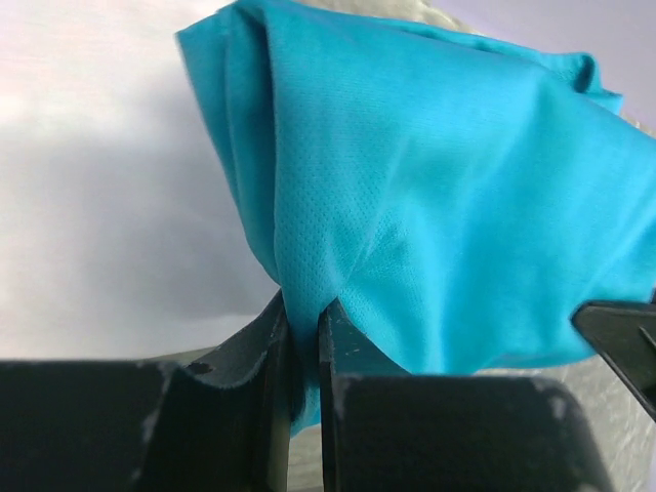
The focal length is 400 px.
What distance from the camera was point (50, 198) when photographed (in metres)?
0.212

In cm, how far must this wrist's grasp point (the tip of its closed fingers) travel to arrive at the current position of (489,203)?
9.9

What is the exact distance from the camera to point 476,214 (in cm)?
18.9

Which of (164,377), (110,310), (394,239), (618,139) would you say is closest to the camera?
(164,377)

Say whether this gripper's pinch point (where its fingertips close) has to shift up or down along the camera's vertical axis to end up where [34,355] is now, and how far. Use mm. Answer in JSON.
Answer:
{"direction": "down", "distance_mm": 39}

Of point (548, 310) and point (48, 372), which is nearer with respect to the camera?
point (48, 372)

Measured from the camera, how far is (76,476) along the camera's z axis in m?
0.028

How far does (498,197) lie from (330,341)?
13.3 centimetres

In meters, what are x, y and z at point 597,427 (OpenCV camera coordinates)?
(0.431, 0.286, 0.632)

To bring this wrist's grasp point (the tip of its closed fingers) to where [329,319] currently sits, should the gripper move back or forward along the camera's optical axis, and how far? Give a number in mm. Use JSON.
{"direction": "back", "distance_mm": 41}

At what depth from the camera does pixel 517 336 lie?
0.675 feet

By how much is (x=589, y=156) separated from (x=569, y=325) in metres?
0.085

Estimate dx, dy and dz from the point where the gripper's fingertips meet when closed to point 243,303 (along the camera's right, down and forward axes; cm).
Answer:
(-5.0, 1.9, 11.9)

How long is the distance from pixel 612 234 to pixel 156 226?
0.246 m

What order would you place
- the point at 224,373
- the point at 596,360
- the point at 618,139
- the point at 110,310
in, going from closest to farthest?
the point at 224,373, the point at 618,139, the point at 110,310, the point at 596,360

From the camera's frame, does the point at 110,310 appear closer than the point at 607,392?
Yes

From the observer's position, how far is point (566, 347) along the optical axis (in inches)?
8.26

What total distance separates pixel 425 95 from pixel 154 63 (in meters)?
0.172

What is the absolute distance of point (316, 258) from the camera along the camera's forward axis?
110mm

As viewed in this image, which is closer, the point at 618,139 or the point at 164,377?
the point at 164,377

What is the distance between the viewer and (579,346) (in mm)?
211

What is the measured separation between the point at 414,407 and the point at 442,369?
18.1 centimetres

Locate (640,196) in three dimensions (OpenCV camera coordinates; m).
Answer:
(0.155, -0.026, 0.195)

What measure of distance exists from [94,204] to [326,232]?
17.2 centimetres

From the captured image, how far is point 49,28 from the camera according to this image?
0.203m

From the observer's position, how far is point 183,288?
0.248m

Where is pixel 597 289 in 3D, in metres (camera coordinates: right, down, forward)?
(0.137, 0.021, 0.201)
